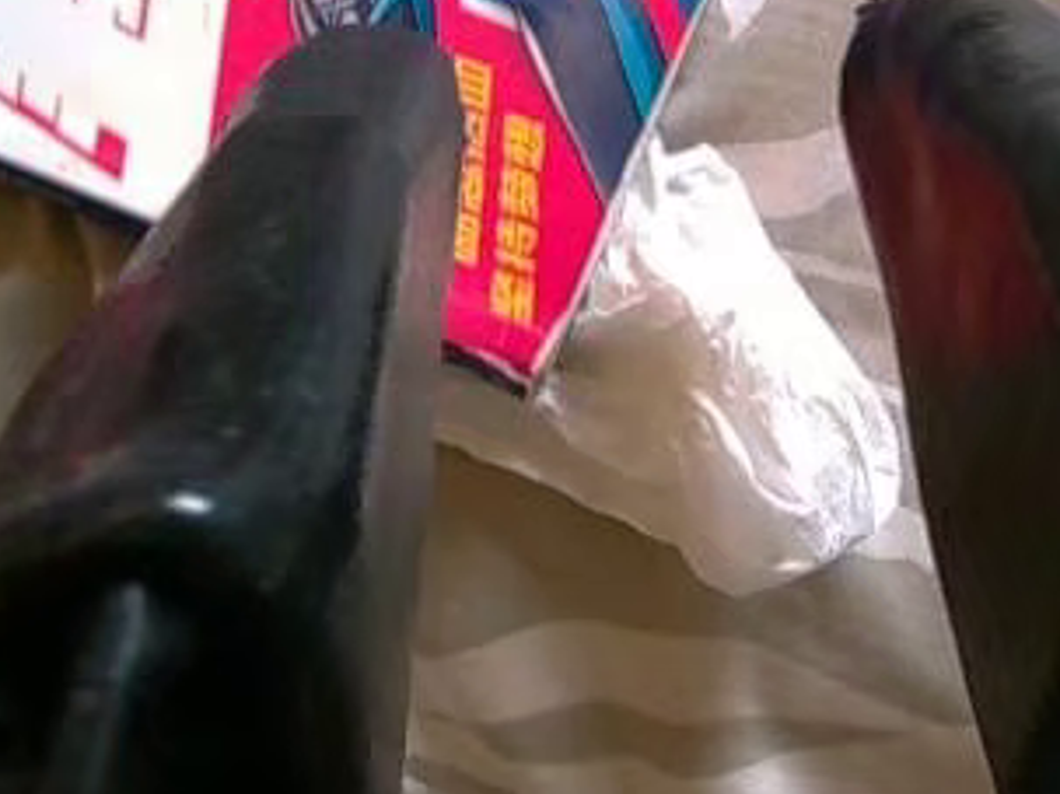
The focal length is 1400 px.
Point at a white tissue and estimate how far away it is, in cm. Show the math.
Location: (704, 417)
Edge pixels: (587, 301), (861, 541)
Size in pixels = sqrt((861 - 587)^2 + (541 - 301)^2) = 364 px
Real size: about 5.0 cm
Depth = focal length * real size / size in pixels = 1400 * 5.0 / 364 = 19.2 cm
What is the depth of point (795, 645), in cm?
20.0
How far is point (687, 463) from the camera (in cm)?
19.3
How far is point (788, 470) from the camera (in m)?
0.19
